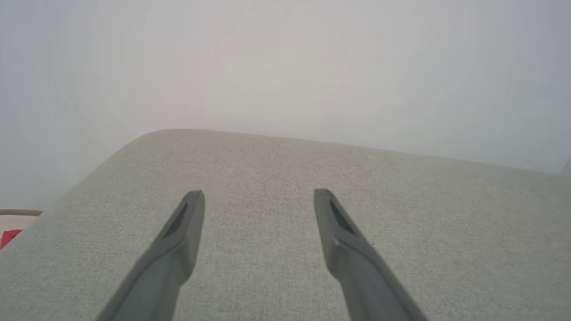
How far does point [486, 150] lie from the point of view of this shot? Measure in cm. 72.4 cm
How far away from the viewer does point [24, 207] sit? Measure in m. 0.683 m
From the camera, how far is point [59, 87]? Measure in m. 0.651 m
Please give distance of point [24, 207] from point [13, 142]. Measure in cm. 18.3 cm
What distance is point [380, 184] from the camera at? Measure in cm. 37.0 cm
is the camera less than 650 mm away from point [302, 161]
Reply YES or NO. YES
